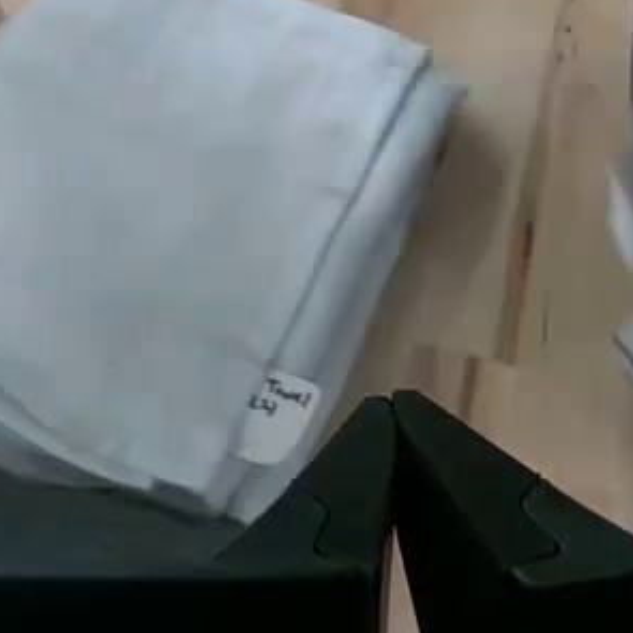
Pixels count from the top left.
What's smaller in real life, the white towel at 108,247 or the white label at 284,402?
the white label
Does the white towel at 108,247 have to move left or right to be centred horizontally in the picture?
right
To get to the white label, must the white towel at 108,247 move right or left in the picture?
right
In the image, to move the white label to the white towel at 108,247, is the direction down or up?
up
